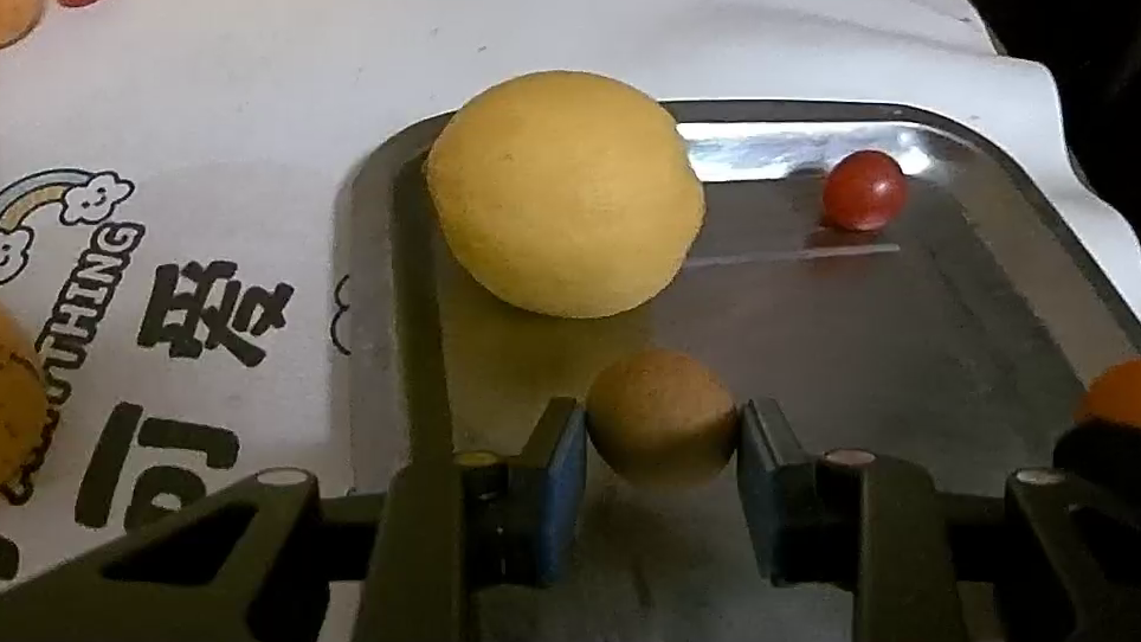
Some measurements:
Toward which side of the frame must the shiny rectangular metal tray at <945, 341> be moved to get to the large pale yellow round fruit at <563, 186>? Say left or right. Left.
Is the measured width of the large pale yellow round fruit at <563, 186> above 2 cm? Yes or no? Yes.
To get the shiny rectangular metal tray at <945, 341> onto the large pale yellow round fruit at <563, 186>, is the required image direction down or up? Up.
